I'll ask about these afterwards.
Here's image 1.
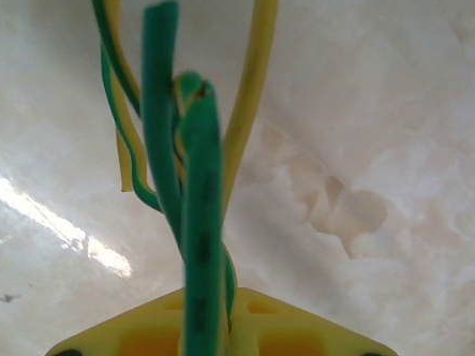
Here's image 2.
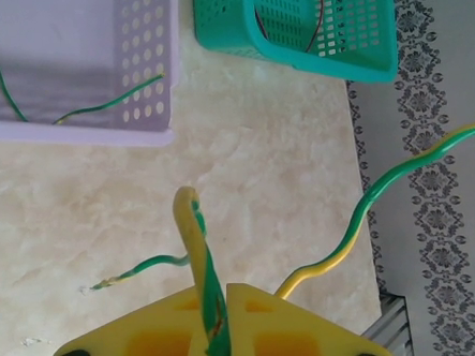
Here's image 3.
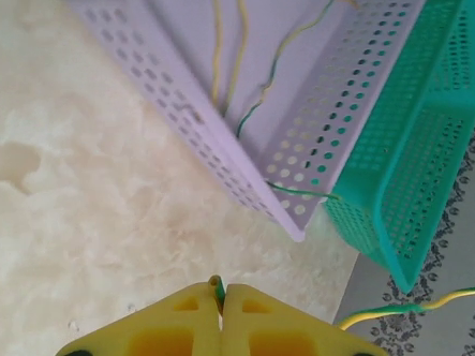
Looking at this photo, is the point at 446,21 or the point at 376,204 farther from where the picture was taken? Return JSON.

{"answer": "point at 446,21"}

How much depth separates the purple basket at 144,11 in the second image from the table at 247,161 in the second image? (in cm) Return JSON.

{"answer_cm": 14.5}

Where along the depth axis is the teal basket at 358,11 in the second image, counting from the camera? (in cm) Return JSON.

{"answer_cm": 51.7}

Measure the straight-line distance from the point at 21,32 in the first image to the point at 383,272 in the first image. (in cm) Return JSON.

{"answer_cm": 17.3}

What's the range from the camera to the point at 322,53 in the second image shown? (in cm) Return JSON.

{"answer_cm": 54.8}

